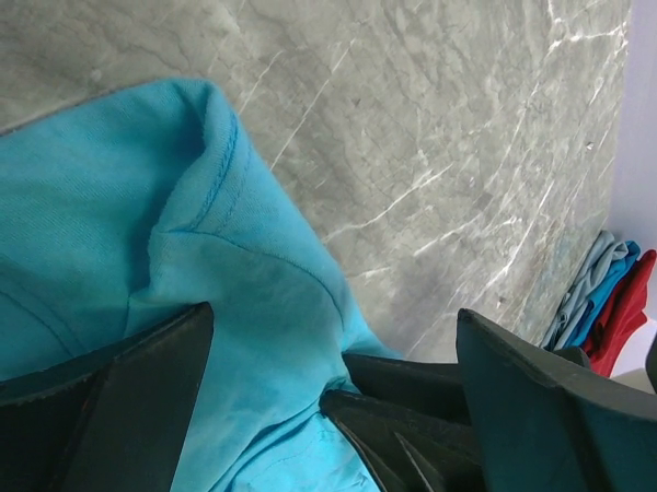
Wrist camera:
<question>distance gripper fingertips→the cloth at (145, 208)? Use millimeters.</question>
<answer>68 millimeters</answer>
